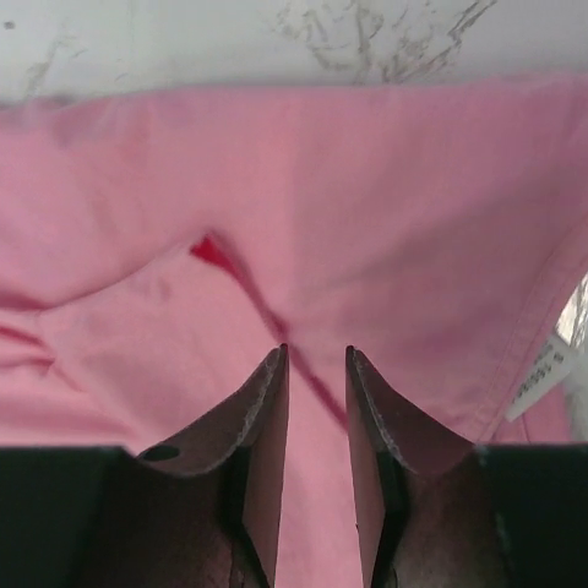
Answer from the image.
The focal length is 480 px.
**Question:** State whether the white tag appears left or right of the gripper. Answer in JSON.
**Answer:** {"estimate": "right"}

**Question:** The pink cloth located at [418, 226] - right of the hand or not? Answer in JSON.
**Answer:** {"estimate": true}

